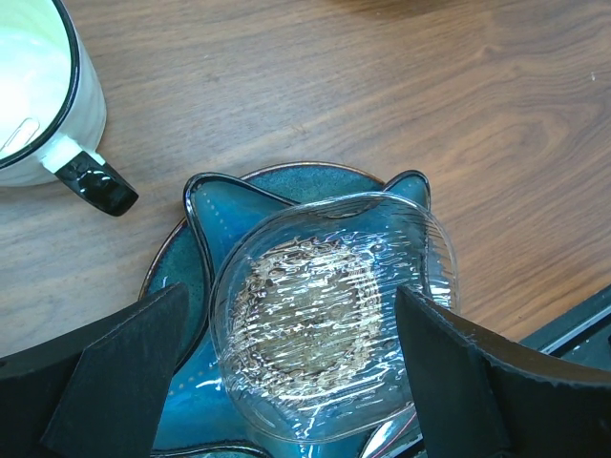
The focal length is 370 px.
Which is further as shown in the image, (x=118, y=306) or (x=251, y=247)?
(x=118, y=306)

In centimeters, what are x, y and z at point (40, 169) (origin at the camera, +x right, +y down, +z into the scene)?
(-11.4, -2.6, 15.4)

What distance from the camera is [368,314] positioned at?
0.794ft

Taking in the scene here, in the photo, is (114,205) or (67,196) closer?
(114,205)

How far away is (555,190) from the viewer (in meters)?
0.344

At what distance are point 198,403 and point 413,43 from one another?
0.940 feet

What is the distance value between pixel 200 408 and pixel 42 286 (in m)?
0.112

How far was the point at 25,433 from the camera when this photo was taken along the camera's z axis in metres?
0.063

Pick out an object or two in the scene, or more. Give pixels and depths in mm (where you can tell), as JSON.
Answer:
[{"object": "dark teal plate", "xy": [177, 262], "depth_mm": 206}, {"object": "clear glass plate", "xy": [326, 315]}, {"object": "cream cup", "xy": [37, 86], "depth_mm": 194}, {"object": "blue star-shaped dish", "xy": [224, 205], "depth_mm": 191}]

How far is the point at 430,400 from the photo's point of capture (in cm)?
10.7

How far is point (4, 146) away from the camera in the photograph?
0.190 metres

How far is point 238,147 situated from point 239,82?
1.64 inches

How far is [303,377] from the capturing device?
23.3cm

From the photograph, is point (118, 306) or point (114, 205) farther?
point (118, 306)

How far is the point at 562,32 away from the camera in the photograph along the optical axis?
1.105 ft

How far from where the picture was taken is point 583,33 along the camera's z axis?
0.347m

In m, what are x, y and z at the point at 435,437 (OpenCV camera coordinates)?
(0.034, 0.057, 0.102)

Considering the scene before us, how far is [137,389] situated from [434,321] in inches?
3.38
